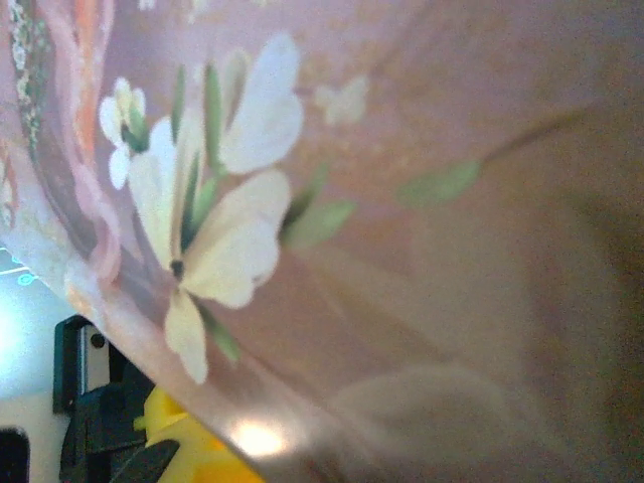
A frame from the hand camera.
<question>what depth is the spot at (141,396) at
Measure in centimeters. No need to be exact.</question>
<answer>About 13 cm</answer>
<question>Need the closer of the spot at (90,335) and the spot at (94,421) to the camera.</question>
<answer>The spot at (94,421)</answer>
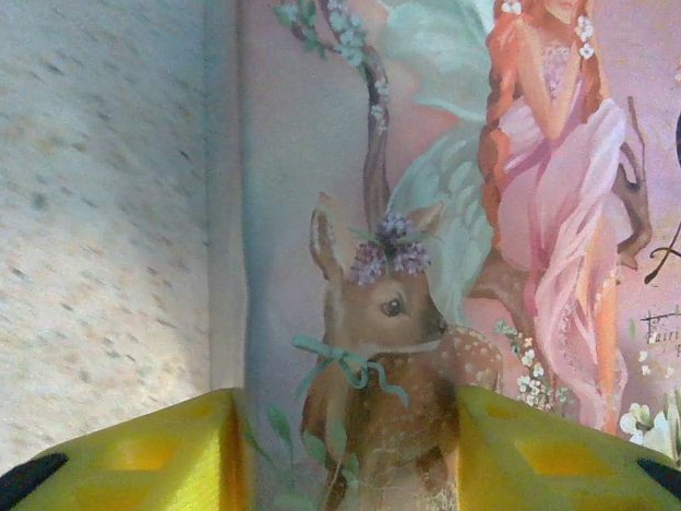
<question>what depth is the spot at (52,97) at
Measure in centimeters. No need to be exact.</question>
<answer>About 13 cm</answer>
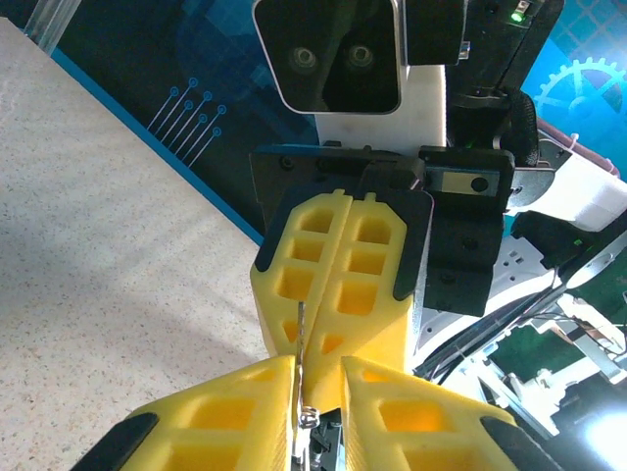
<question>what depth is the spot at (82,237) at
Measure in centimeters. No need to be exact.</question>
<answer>About 43 cm</answer>
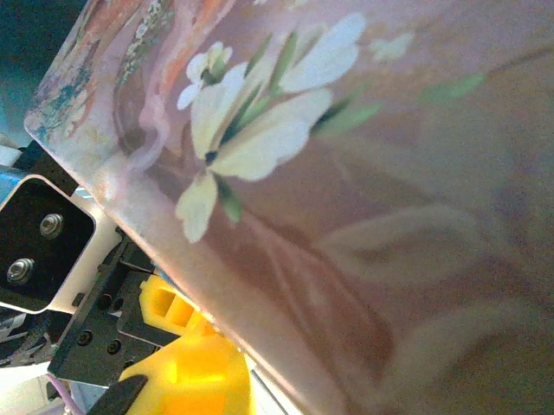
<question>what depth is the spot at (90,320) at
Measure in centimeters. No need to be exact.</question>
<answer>About 14 cm</answer>
